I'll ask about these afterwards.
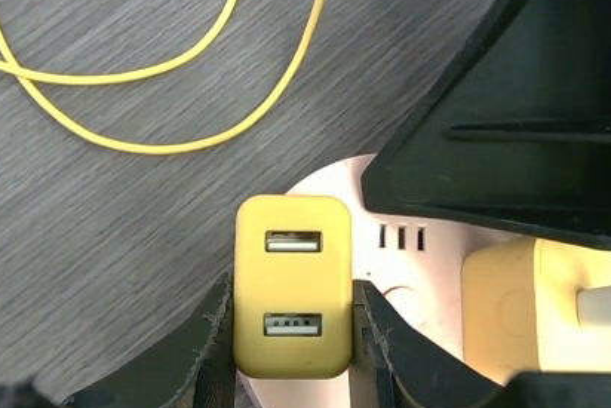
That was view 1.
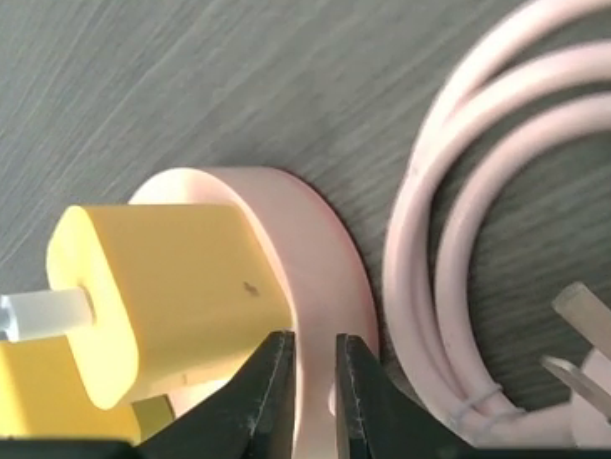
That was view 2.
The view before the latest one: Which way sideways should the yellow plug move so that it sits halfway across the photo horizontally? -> left
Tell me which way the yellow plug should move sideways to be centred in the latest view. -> right
